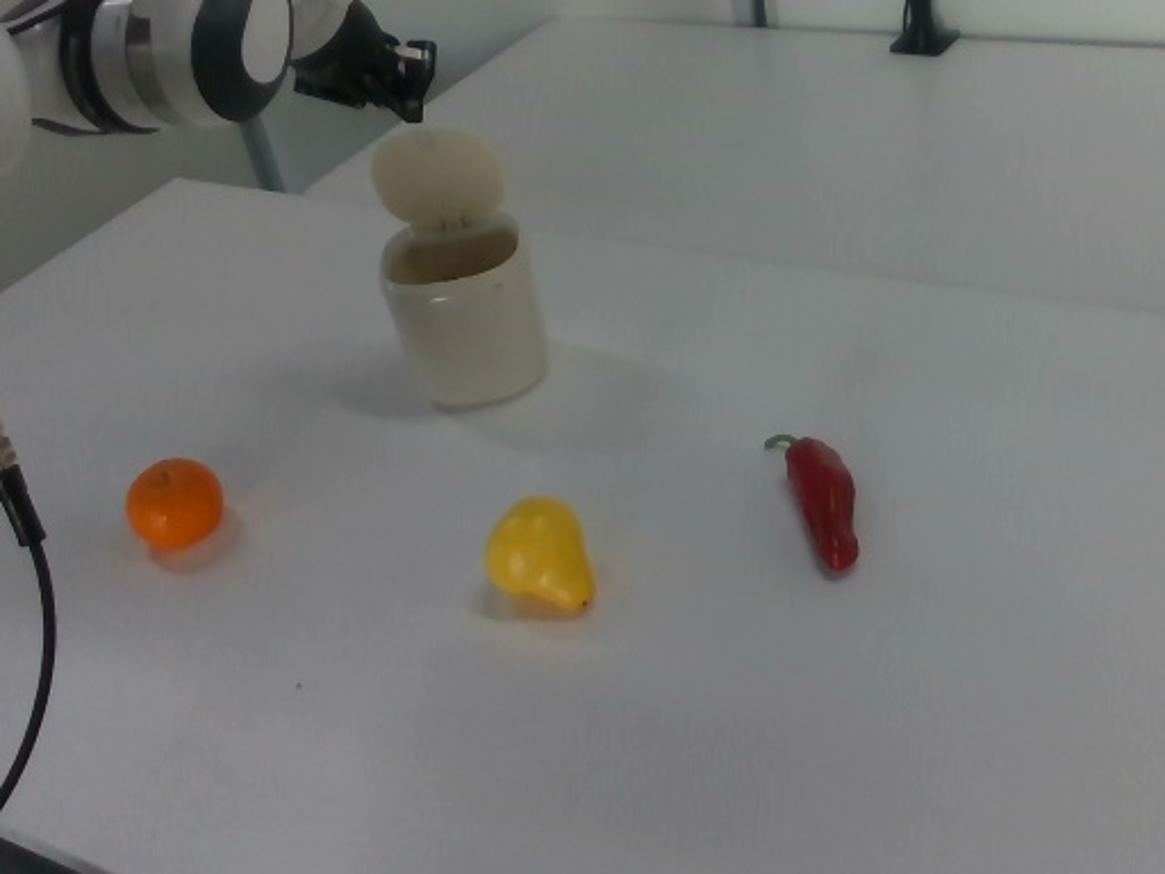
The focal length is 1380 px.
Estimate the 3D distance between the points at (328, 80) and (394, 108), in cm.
10.9
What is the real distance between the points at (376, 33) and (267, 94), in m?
0.17
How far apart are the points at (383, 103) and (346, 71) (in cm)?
9.9
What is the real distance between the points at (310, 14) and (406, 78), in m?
0.16
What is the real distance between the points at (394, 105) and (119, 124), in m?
0.28
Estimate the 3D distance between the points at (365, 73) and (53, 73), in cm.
25.6
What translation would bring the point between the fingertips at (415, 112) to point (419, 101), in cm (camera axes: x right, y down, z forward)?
0.8, -0.7, -1.9
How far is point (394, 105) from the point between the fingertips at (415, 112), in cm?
3.3
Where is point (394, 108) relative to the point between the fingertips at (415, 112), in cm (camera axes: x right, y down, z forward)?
-1.0, 0.1, -3.1
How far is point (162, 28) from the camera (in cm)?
88.0
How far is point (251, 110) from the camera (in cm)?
93.0
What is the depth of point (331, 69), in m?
1.06
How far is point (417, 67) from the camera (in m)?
1.11
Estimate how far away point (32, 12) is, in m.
0.91
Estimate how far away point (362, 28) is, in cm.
106.5
